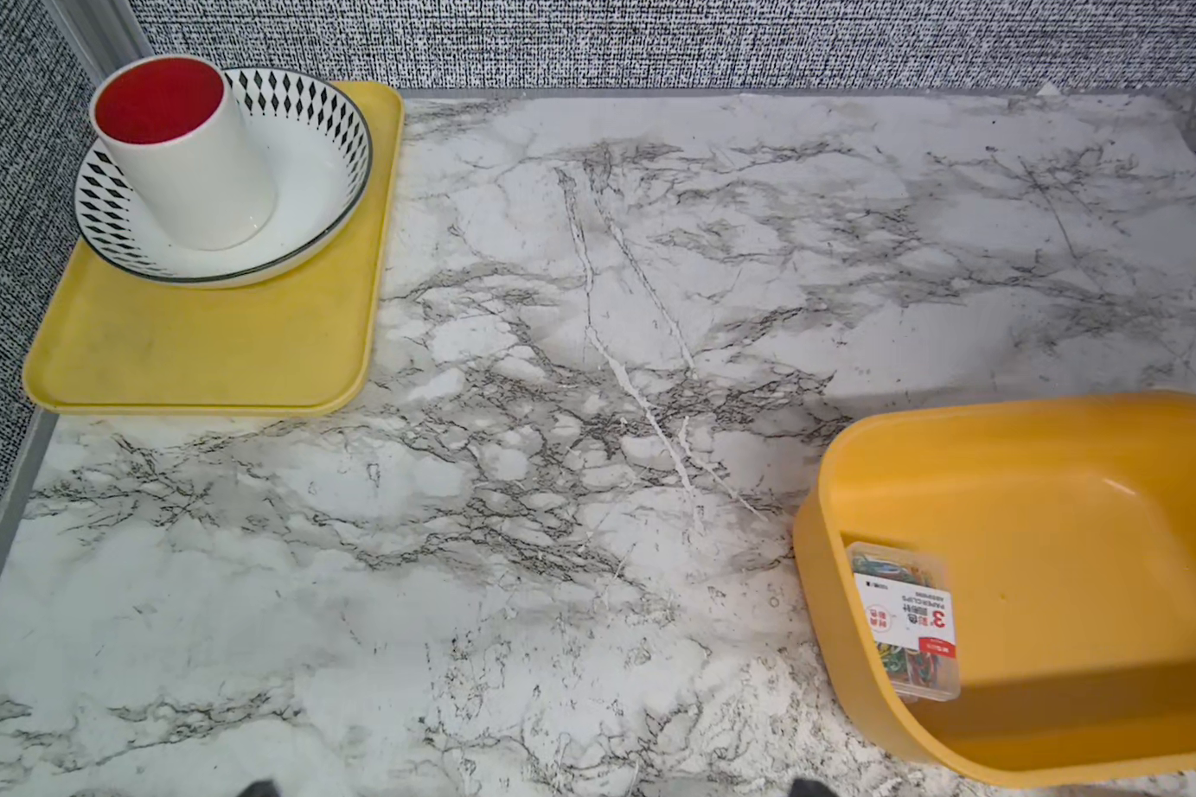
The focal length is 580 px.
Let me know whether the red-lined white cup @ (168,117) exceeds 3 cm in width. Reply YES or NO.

YES.

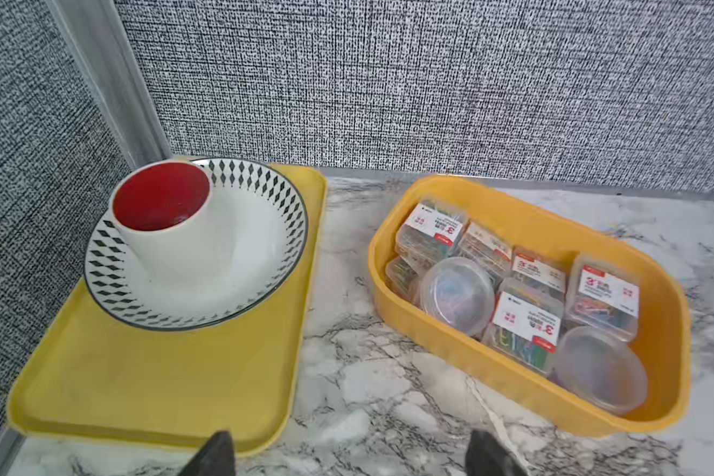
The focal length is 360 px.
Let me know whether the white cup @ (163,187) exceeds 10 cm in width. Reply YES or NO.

NO.

